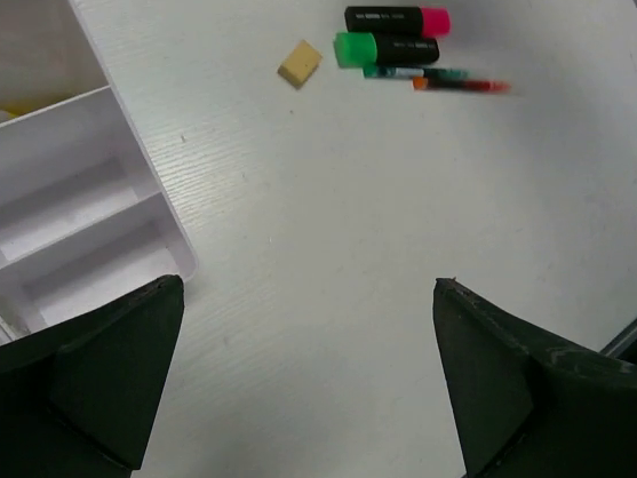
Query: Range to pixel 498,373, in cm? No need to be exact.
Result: roughly 9 cm
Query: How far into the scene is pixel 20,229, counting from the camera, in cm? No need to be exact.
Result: roughly 28 cm
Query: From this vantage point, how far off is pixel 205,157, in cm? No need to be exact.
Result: roughly 34 cm
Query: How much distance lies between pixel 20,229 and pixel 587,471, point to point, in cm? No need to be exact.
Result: roughly 32 cm
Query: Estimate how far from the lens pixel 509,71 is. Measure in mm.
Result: roughly 468 mm
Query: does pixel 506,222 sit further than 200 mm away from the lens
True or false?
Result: true
